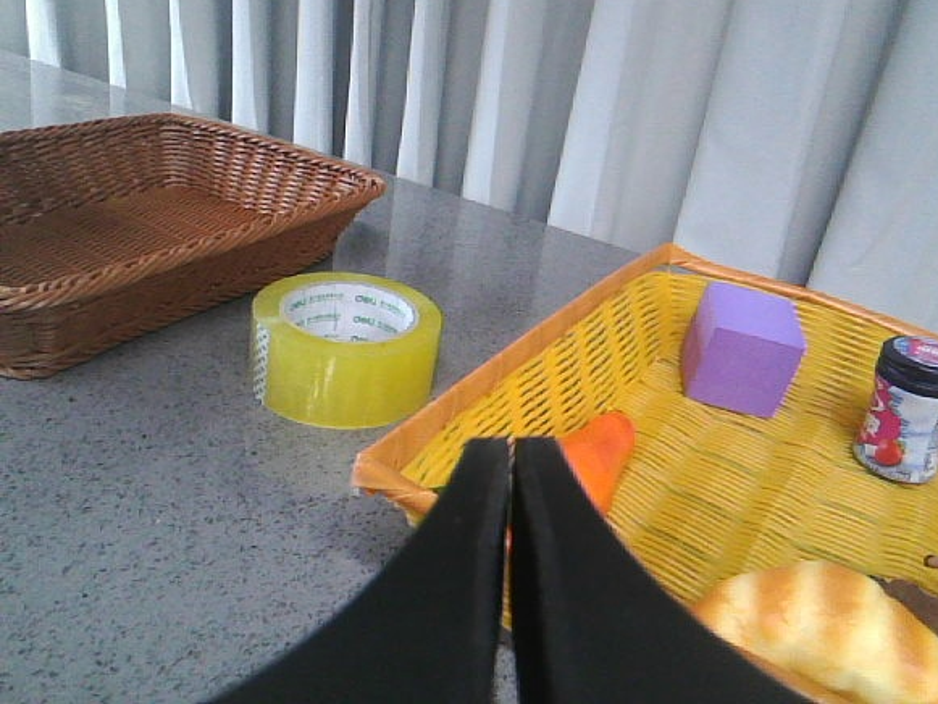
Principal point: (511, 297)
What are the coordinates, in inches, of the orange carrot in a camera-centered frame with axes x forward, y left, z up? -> [15.7, -1.7, -3.0]
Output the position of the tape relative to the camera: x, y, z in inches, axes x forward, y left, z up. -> [17.0, 4.1, -1.0]
